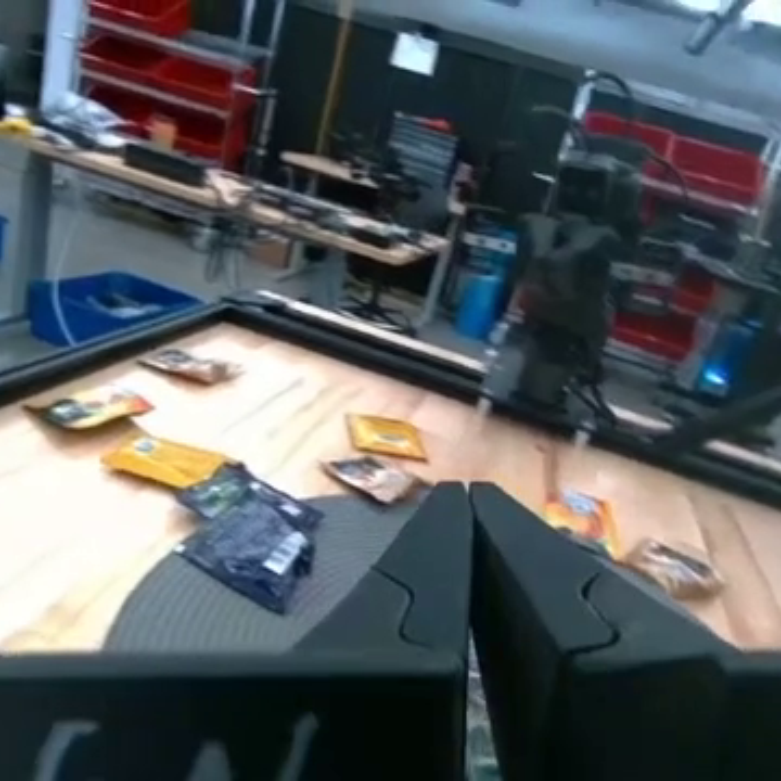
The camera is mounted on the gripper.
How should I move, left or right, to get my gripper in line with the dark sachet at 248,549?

Left, as far as I can tell.

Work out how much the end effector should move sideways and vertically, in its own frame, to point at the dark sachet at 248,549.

Shift 0.097 meters to the left and 0.156 meters down.

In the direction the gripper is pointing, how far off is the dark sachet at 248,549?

It's 0.239 meters.

